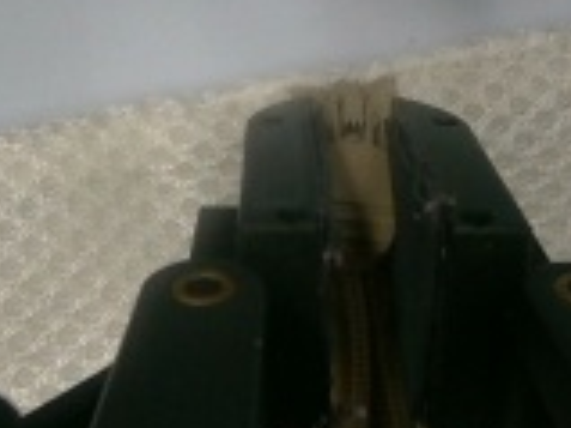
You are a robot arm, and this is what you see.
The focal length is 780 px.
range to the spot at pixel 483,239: 7.0 centimetres
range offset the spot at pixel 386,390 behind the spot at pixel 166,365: 3.0 centimetres
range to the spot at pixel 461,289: 7.2 centimetres
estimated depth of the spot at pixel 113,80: 12.3 centimetres
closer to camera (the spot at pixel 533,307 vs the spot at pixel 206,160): The spot at pixel 533,307
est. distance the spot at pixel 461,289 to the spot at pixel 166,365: 2.8 centimetres
